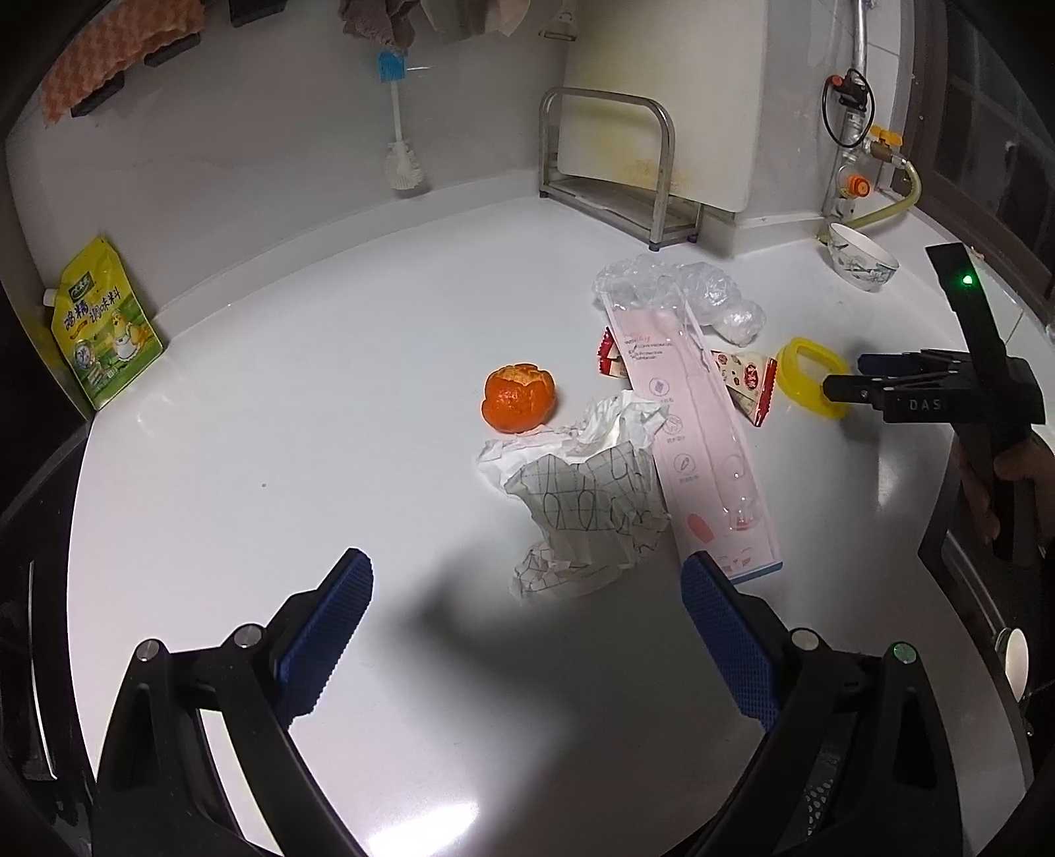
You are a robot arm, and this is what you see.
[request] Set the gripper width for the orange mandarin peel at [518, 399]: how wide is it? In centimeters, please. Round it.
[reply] 4 centimeters
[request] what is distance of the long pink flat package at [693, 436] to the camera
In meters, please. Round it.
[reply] 0.20 meters
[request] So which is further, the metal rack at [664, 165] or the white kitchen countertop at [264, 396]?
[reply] the metal rack
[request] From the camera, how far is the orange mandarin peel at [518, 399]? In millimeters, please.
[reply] 213 millimeters
